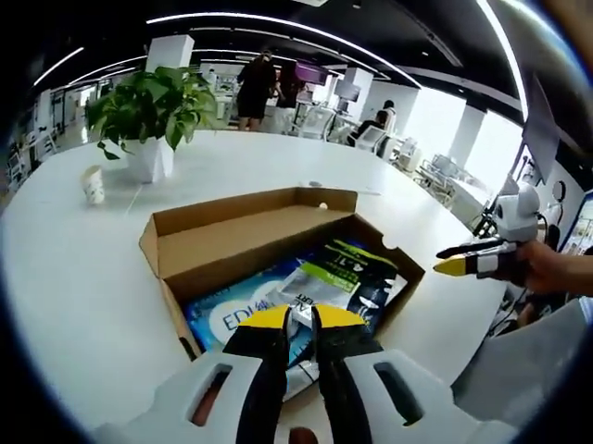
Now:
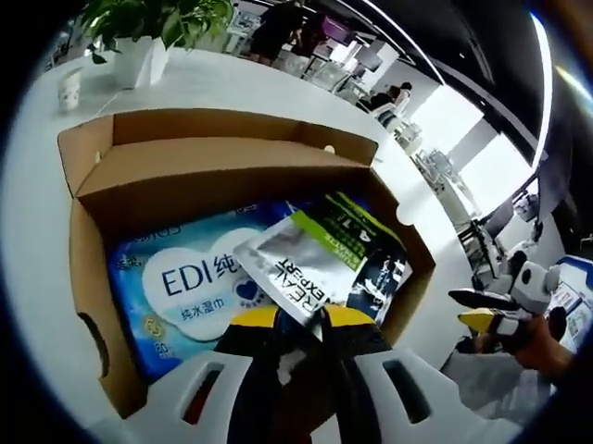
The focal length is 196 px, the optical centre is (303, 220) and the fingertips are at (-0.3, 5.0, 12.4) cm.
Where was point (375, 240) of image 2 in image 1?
[366, 269]
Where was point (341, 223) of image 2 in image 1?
[338, 262]
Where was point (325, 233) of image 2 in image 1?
[326, 273]
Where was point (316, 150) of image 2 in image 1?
[313, 210]
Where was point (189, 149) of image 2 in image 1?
[221, 235]
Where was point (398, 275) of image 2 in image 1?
[388, 288]
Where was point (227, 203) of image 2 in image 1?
[256, 266]
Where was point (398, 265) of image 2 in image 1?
[389, 280]
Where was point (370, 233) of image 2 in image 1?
[362, 264]
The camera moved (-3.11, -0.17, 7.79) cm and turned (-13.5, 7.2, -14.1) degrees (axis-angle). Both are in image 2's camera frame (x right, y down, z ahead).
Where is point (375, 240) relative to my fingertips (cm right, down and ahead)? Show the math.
In image 1: (366, 269)
Lens distortion: small
With the camera's turn undone = (366, 269) rotated by (13.5, -7.2, 14.1) degrees = (331, 231)
Parallax in x = 331 − 375 = -44 px
Pixels from centre = 331 − 303 = 28 px
Depth = (focal length × move right − pixels from centre × move ahead) / parallax = (196 × (-3.11) − 28 × 7.79) / (-44) = (-609.56 − 218.12) / (-44) = -827.68 / (-44) = 18.8 cm
Right of the camera ≈ 7.3 cm
Down from the camera ≈ 2.0 cm
Offset = (right, down, depth) − fingertips = (7.3, 2.0, 18.8) − (-0.3, 5.0, 12.4) = (7.6, -3.0, 6.4) cm
Is that point where the fingertips would close? no
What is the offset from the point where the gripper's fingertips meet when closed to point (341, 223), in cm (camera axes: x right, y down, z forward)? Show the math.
In image 1: (338, 262)
Lens distortion: small
With the camera's turn undone = (338, 262) rotated by (13.5, -7.2, 14.1) degrees = (307, 219)
Parallax in x = 307 − 341 = -34 px
Pixels from centre = 307 − 303 = 4 px
Depth = (focal length × move right − pixels from centre × move ahead) / parallax = (196 × (-3.11) − 4 × 7.79) / (-34) = (-609.56 − 31.16) / (-34) = -640.72 / (-34) = 18.8 cm
Right of the camera = (x − centre x) × depth / focal length = (341 − 303) × 18.8 / 196 = 3.6 cm
Down from the camera = (y − centre y) × depth / focal length = (223 − 220) × 18.8 / 196 = 0.3 cm
Offset = (right, down, depth) − fingertips = (3.6, 0.3, 18.8) − (-0.3, 5.0, 12.4) = (3.9, -4.7, 6.4) cm
Is that point where the fingertips would close? no
